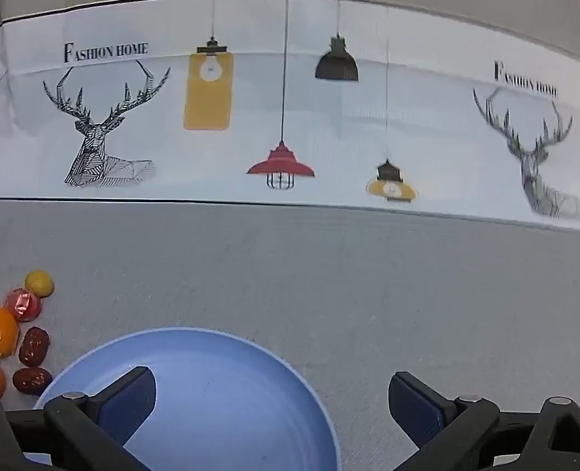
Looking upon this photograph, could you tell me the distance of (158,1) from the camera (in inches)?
18.93

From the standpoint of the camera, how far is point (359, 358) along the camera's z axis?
0.300 meters

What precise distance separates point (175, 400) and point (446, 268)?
0.284 m

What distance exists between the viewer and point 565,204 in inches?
20.12

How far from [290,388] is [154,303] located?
144mm

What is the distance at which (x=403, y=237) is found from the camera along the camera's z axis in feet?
1.395

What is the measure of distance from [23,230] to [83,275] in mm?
122

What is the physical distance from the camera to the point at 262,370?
26.6 centimetres

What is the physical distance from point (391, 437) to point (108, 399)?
0.710 feet

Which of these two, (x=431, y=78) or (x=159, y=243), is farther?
(x=431, y=78)

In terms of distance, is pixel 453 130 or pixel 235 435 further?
pixel 453 130

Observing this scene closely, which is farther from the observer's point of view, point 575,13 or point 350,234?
point 575,13

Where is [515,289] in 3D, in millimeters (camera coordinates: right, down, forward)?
(232, 50, 372)

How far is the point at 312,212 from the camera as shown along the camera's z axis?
1.475ft

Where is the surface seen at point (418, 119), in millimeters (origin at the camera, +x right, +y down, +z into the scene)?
(174, -159, 523)

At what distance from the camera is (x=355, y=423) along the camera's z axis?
0.254 m

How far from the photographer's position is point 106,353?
0.250 m
